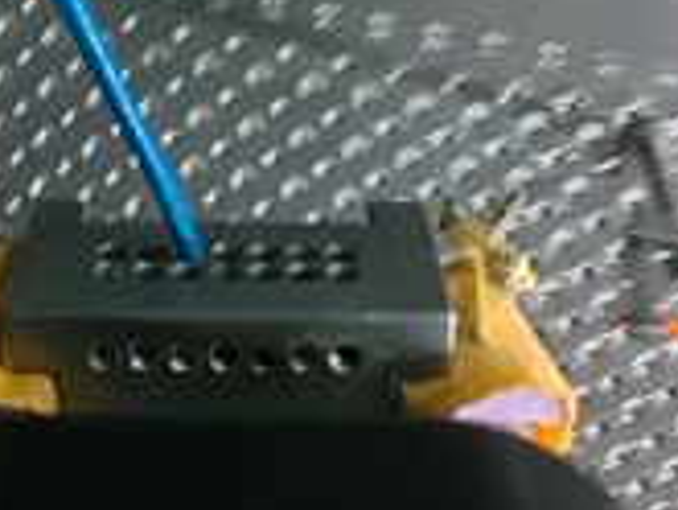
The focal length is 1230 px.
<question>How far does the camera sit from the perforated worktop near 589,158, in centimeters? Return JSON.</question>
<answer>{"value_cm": 44.9}</answer>
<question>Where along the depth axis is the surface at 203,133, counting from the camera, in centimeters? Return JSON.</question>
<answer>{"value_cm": 46.4}</answer>
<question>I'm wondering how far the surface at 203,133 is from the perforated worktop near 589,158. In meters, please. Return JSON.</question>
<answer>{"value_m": 0.141}</answer>
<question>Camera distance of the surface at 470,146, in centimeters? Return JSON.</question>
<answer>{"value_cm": 45.3}</answer>
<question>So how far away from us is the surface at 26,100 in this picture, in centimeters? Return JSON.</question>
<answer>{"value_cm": 46.9}</answer>
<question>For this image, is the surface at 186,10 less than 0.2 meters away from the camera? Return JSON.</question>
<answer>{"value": false}</answer>
